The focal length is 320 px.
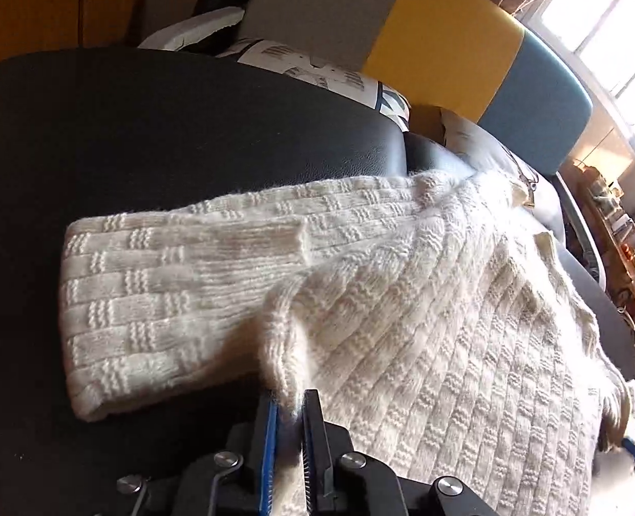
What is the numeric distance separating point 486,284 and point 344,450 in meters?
0.179

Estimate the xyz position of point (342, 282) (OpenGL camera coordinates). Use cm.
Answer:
(1.2, -1.1, -15.0)

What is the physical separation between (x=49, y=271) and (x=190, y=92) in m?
0.240

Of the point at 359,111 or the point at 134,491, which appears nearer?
the point at 134,491

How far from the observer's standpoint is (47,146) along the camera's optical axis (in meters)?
0.194

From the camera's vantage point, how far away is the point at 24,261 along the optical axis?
5.46 inches

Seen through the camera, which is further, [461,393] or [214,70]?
[214,70]

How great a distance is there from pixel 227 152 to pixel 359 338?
7.17 inches

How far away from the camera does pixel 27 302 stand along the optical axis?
0.128 m

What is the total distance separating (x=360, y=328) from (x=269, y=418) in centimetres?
7.1

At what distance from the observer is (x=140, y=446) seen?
11.5 cm

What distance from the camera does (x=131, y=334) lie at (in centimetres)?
12.5

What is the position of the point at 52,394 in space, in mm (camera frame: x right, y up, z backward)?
(-139, -65, -110)

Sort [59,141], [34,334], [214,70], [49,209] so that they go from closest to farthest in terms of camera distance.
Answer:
[34,334] → [49,209] → [59,141] → [214,70]

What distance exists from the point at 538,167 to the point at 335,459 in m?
1.169

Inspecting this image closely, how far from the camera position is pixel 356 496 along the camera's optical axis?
6.2 cm

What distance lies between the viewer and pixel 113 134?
0.221m

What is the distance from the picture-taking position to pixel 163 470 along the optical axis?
112 millimetres

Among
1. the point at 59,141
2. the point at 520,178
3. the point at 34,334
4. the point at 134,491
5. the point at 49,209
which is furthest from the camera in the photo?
the point at 520,178

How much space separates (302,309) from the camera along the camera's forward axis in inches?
5.49

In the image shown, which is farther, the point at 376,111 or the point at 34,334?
the point at 376,111

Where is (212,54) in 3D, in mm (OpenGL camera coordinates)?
(-217, 475, -579)

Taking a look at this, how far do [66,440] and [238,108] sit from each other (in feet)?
1.027
